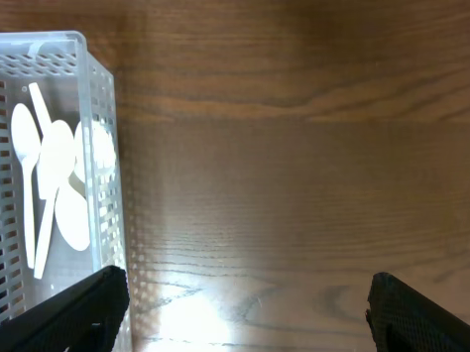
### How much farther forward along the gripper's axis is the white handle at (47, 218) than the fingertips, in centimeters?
20.6

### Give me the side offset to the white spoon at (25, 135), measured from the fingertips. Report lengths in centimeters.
left: 21.9

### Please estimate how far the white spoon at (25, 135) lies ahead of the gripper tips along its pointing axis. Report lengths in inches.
9.1

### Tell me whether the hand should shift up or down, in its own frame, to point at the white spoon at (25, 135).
down

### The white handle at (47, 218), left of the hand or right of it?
left

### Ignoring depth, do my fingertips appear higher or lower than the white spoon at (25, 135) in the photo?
lower

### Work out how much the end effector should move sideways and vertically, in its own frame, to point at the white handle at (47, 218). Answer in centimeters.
left: 20.5, then down: 10.3

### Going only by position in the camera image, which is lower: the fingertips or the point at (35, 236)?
the fingertips

